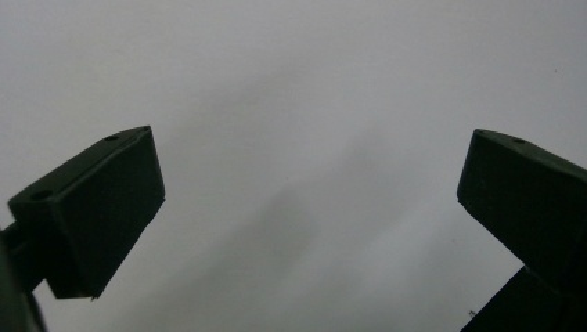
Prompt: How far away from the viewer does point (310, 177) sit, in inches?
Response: 6 inches

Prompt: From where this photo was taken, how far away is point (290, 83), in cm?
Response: 17 centimeters

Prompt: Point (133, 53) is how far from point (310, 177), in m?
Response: 0.13 meters

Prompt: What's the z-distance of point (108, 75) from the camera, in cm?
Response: 18 centimeters

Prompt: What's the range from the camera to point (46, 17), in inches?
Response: 8 inches

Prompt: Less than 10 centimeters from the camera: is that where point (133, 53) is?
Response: no

